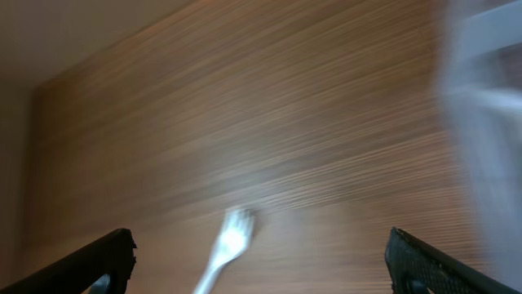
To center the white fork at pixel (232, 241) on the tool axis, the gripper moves 29 mm left and 129 mm down.
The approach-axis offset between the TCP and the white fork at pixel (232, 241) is 127 mm.
